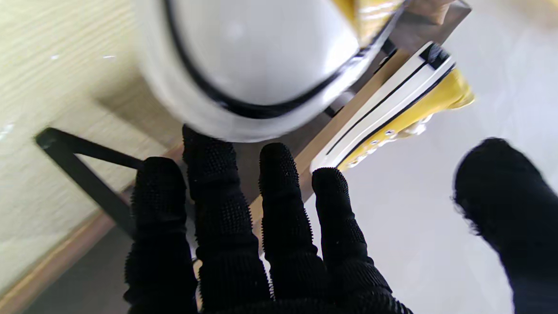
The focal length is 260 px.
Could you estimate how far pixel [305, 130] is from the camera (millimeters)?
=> 476 mm
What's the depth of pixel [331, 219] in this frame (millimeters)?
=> 118 mm
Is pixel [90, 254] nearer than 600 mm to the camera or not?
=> yep
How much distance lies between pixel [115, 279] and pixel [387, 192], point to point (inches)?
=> 17.6 in
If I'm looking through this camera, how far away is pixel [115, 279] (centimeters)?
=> 37.5 cm
